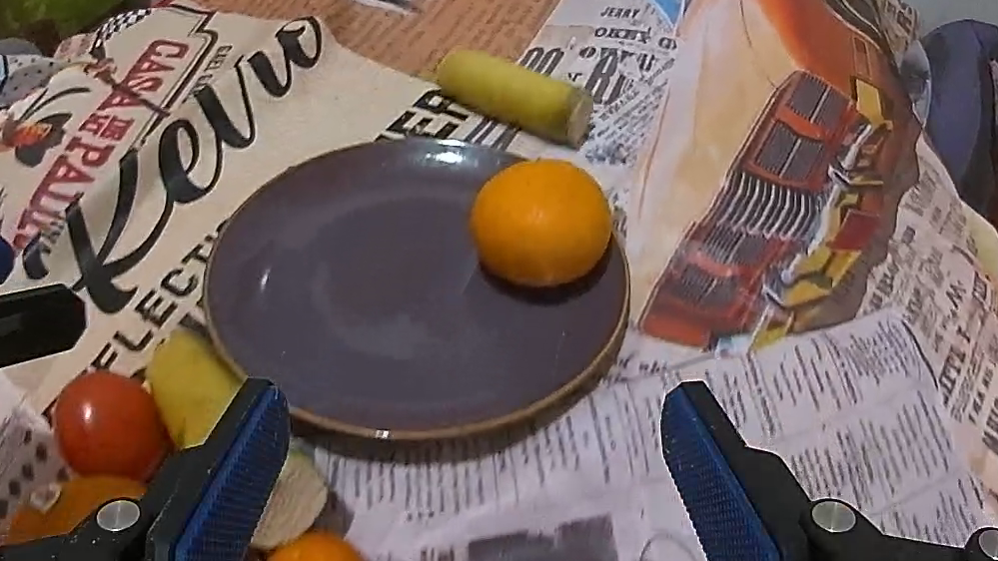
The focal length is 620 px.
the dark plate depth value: 287 mm
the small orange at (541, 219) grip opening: 64 mm
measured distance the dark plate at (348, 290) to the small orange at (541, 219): 97 mm
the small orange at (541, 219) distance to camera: 268 mm
